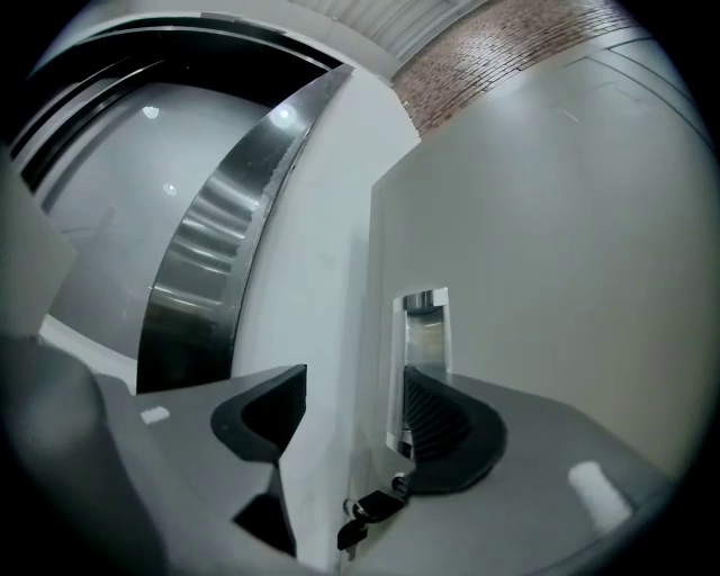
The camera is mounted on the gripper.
**Question:** How much distance separates the camera from point 313,297?
A. 14.7 inches
B. 7.1 inches
C. 3.4 inches
D. 30.5 inches
**Answer:** B. 7.1 inches

**Question:** Looking at this photo, what's the depth of point 311,129?
A. 18.3 inches
B. 6.3 inches
C. 12.9 inches
D. 9.0 inches
**Answer:** D. 9.0 inches

**Question:** which of point 330,206 and point 272,354 does the camera see from farther away
A. point 272,354
B. point 330,206
**Answer:** B. point 330,206

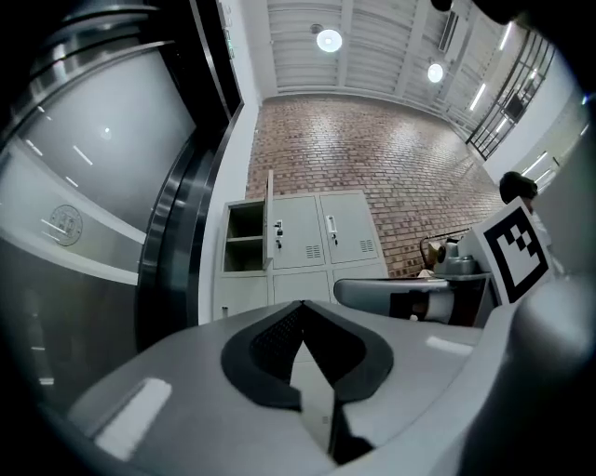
**Question:** How much distance separates the camera from point 300,129?
A. 271.2 inches
B. 530.7 inches
C. 70.8 inches
D. 138.6 inches
**Answer:** C. 70.8 inches

**Question:** Looking at this photo, what's the depth of point 388,297?
A. 3.4 inches
B. 2.0 inches
**Answer:** A. 3.4 inches

**Question:** which of point 384,290 and point 408,170 does the camera see from farther away
A. point 384,290
B. point 408,170
**Answer:** B. point 408,170

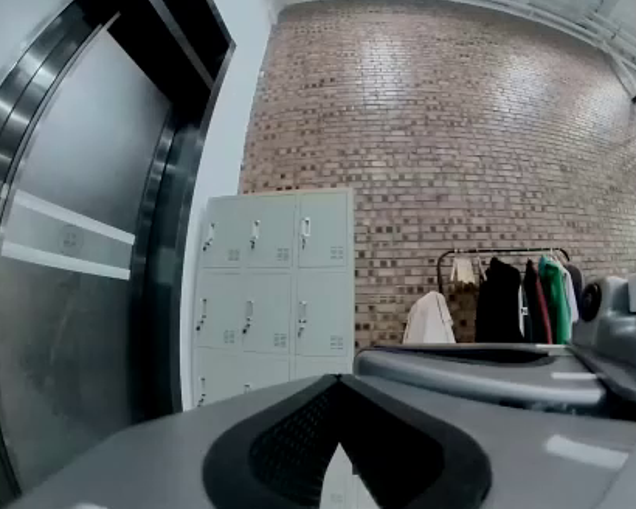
**Question:** How much distance separates the camera from point 486,106?
A. 36.6 inches
B. 66.0 inches
**Answer:** B. 66.0 inches

**Question:** Looking at this photo, what's the depth of point 425,267?
A. 59.1 inches
B. 87.2 inches
**Answer:** A. 59.1 inches

**Question:** which of point 278,190 and point 295,218 does the camera see from farther away
A. point 278,190
B. point 295,218
**Answer:** A. point 278,190

